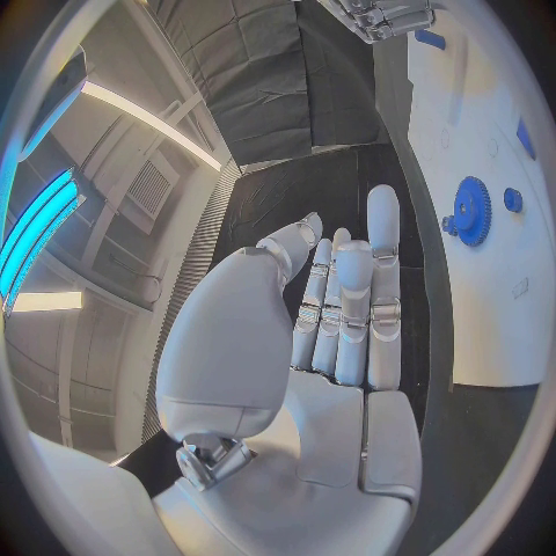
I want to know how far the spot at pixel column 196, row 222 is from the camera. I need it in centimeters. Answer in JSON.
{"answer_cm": 144.7}
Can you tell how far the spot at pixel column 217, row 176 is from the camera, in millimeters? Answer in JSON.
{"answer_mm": 1689}
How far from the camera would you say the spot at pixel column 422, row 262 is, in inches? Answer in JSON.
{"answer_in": 22.1}
